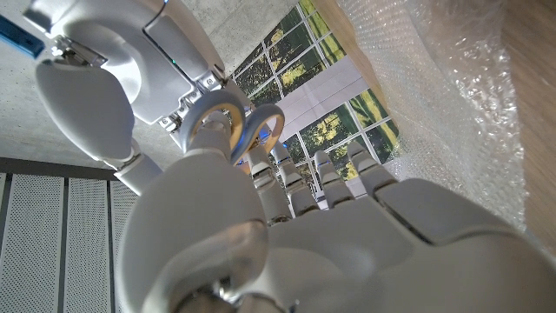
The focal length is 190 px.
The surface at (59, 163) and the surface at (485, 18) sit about 67.1 in from each other.
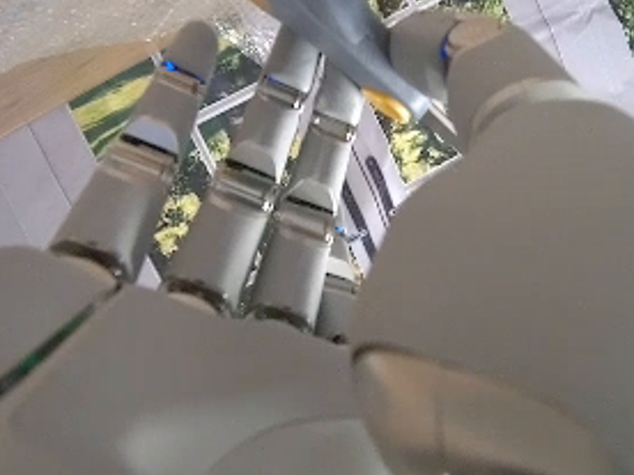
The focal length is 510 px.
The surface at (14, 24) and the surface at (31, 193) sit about 11.9 in from each other.
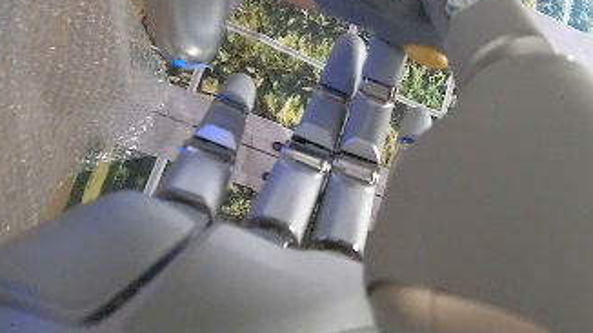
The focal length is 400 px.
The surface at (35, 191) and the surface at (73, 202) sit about 4.5 in from each other.
